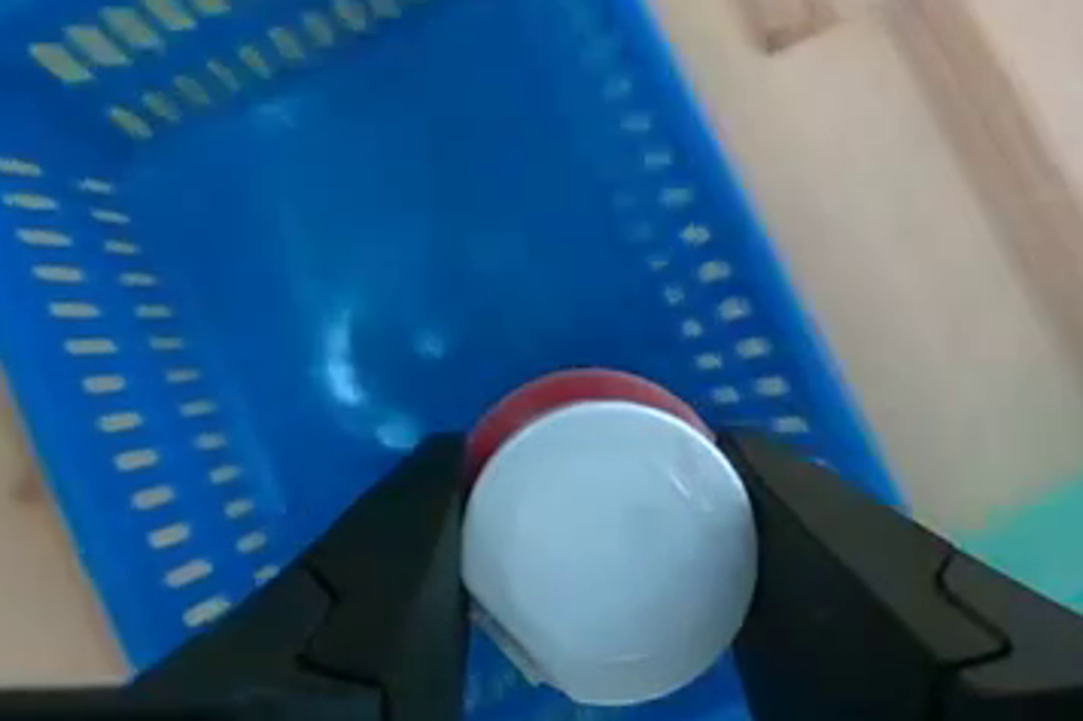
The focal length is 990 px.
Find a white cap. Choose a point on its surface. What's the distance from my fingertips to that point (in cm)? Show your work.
Where the fingertips would meet: at (614, 483), depth ≈ 10.9 cm
White cap: at (606, 521), depth ≈ 9.0 cm
Forward = object depth - fingertip depth = 9.0 - 10.9 = -1.9 cm
Right of the fingertips ≈ -0.2 cm
Down from the fingertips ≈ 0.0 cm
Straight-line distance = √(forward² + right² + down²) = √((-1.9)² + (-0.2)² + 0.0²) = 1.9 cm
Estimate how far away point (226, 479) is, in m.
0.190
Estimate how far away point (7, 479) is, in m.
0.208
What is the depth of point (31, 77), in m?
0.169
